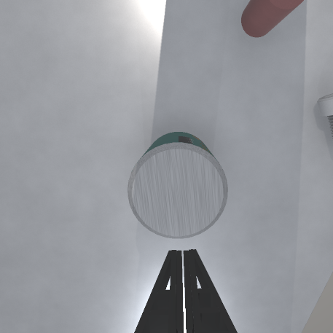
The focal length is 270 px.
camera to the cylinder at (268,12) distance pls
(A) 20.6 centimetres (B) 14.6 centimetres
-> (A) 20.6 centimetres
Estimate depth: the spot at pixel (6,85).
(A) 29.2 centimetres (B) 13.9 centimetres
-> (A) 29.2 centimetres
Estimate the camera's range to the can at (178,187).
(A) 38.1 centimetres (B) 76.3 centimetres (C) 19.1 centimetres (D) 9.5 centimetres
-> (C) 19.1 centimetres
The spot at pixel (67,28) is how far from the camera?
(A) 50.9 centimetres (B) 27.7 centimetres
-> (B) 27.7 centimetres
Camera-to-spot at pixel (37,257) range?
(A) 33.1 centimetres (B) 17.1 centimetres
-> (A) 33.1 centimetres
